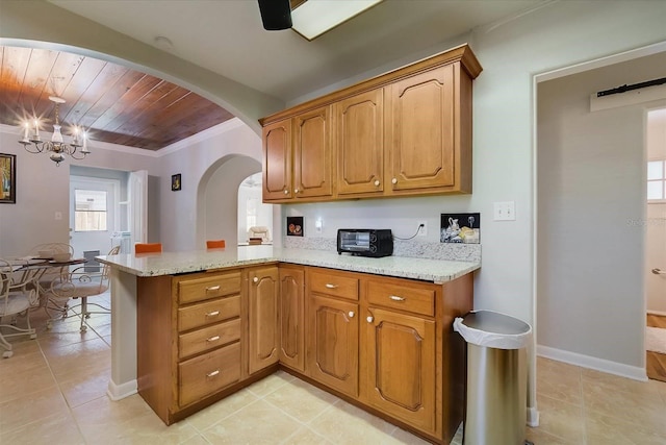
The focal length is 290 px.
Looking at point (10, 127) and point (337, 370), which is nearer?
point (337, 370)

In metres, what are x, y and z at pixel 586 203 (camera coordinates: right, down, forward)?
(2.07, -0.15, 2.37)

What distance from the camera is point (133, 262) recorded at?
1.87m

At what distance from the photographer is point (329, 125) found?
91.0 inches

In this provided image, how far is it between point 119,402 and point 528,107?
3187 mm

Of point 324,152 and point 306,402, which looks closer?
point 306,402

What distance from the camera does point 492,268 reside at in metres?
1.86

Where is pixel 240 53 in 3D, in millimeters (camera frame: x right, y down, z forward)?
(-713, -1304, 2244)

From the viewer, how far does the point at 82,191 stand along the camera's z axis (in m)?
6.21

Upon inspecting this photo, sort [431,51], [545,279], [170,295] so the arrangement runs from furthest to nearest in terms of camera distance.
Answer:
1. [545,279]
2. [431,51]
3. [170,295]

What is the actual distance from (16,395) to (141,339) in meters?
0.91

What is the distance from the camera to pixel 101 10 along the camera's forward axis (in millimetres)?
1777

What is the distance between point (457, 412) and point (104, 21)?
10.6ft

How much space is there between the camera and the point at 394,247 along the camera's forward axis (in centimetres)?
229

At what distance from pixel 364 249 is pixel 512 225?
3.14 ft

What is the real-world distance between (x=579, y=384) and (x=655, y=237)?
121 inches

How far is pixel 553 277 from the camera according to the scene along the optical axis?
252 centimetres

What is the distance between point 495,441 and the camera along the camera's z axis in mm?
1413

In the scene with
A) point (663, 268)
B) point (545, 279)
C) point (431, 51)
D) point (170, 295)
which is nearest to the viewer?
point (170, 295)

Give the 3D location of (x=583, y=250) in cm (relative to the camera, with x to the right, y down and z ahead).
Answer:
(206, 23, 239)

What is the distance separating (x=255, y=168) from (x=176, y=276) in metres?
3.68

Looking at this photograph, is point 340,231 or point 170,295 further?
point 340,231

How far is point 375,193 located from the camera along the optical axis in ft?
6.82
